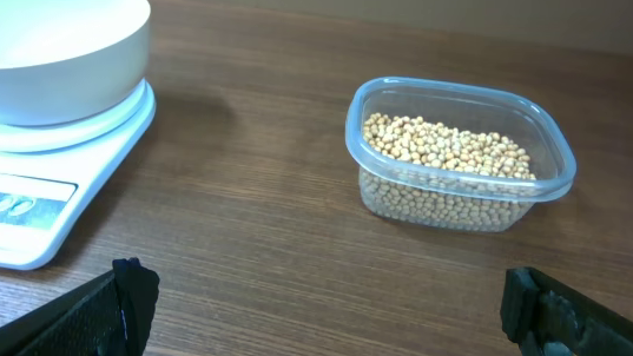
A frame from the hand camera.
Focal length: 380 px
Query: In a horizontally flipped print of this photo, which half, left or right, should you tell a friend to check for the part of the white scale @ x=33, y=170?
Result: right
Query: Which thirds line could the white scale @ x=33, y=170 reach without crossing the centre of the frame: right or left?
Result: left
